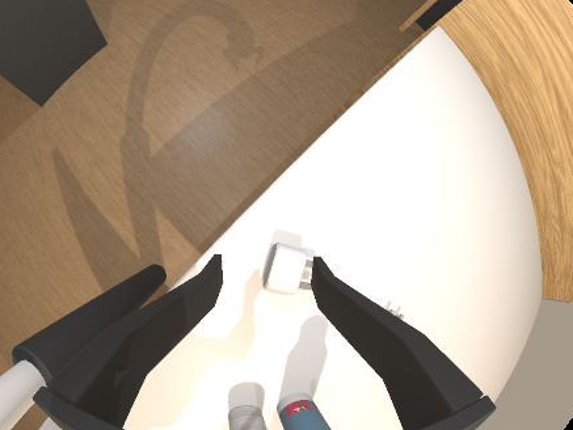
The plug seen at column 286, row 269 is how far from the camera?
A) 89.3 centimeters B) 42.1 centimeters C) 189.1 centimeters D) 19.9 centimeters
D

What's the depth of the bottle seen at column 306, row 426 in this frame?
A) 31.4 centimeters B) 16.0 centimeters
B

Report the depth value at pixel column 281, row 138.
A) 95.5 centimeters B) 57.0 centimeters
A

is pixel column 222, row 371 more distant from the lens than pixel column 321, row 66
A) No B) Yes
A

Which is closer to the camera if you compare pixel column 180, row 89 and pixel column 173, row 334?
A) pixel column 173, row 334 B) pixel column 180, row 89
A

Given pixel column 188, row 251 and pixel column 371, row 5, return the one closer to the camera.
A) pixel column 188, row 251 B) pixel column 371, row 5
A

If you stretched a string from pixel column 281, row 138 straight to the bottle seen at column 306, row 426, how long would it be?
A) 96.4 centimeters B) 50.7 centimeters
A

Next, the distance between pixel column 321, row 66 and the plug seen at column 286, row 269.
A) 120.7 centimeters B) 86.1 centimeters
A

